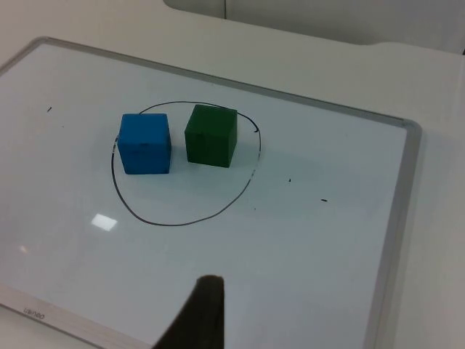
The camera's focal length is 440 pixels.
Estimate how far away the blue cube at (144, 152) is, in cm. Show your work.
Physical size ~ 6.6 cm
Endpoints: (144, 114), (144, 174)
Size in the image = 174 - 114 = 60 px
Depth = focal length * physical size / size in the image = 440 * 6.6 / 60 = 48.4 cm
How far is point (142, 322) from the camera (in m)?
0.388
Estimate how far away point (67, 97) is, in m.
0.604
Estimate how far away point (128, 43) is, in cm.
69.7
